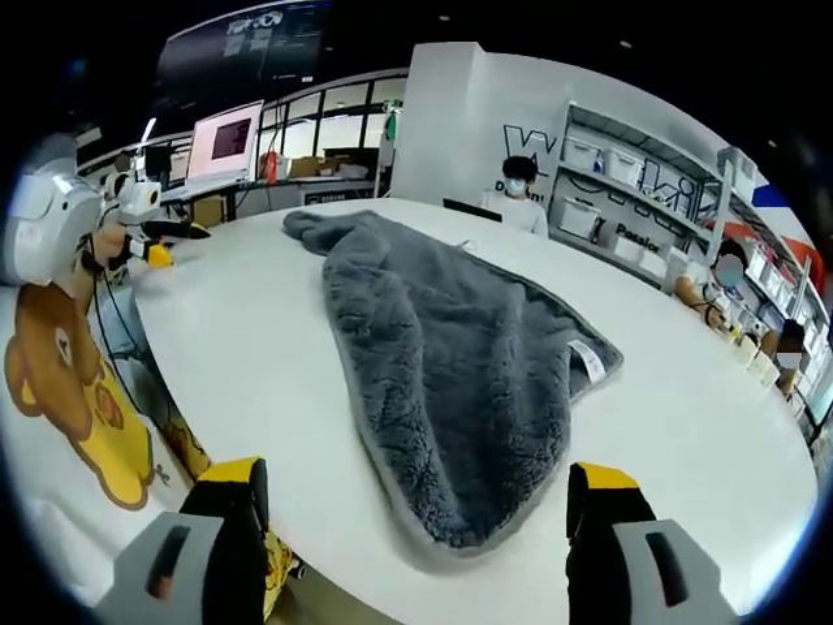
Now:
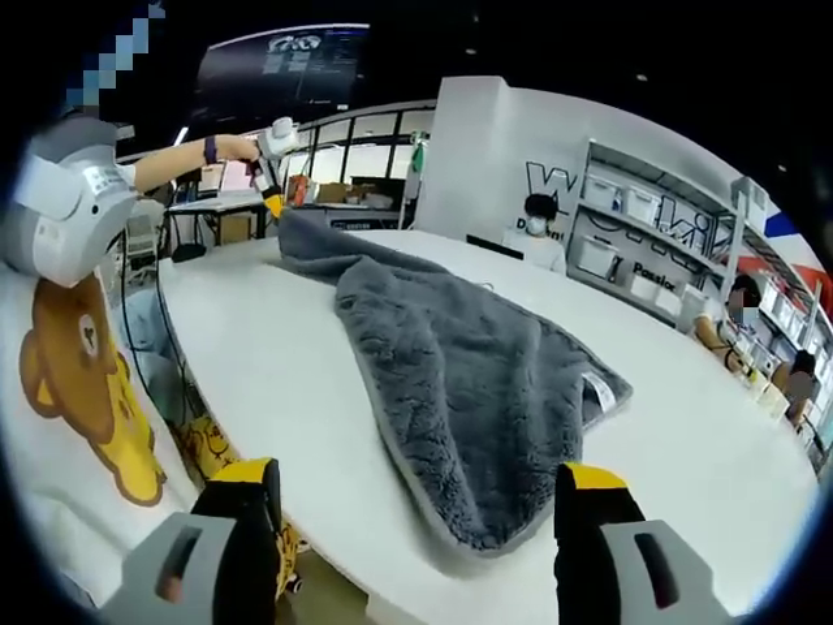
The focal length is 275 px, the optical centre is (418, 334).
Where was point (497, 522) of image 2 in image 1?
[478, 516]
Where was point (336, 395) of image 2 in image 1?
[305, 381]
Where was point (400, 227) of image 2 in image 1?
[375, 195]
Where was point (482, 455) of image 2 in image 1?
[460, 439]
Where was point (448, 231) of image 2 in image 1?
[424, 196]
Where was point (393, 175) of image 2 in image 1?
[367, 144]
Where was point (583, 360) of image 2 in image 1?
[570, 326]
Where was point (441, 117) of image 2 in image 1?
[414, 85]
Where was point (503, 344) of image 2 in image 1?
[483, 312]
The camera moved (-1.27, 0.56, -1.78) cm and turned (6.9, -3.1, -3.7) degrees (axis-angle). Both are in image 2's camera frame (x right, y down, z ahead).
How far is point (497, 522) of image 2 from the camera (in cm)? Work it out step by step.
In image 1: (478, 516)
Lens distortion: too large to triangulate
Depth by eye ≈ 12.3 cm
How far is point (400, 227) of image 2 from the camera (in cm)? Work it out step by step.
In image 1: (375, 195)
Lens distortion: too large to triangulate
Depth by eye ≈ 273.2 cm
